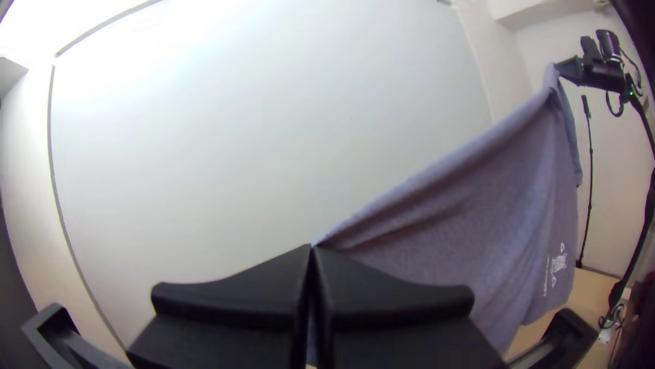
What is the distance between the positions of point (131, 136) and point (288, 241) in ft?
1.858

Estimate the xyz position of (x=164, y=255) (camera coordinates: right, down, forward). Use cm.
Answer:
(-42.4, 19.2, 56.9)

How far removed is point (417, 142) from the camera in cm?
76.0

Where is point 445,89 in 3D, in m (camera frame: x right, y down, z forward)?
(0.550, -0.406, 0.791)

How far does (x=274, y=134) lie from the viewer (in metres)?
0.635

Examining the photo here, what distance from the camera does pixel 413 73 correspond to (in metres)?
0.746

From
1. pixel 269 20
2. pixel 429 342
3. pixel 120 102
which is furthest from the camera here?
pixel 269 20

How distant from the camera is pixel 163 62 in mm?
535

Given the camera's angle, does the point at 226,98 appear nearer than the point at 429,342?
No

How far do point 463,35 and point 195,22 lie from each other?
1.217m

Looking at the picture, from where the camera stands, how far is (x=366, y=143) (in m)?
0.707

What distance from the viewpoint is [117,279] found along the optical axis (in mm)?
525

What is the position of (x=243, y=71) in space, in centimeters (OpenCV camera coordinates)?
(-19.4, -33.9, 60.1)

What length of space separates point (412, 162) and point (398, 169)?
0.065 m

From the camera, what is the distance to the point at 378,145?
71.8 centimetres

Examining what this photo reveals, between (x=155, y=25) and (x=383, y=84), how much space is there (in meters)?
0.810

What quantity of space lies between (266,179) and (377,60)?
0.550m

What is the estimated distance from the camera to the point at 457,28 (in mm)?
816

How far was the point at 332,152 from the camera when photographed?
0.680 metres

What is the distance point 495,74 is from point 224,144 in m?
1.261

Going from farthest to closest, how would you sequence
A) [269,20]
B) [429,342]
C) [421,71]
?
[421,71] > [269,20] > [429,342]

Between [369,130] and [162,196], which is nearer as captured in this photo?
[162,196]

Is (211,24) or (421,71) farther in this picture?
(421,71)
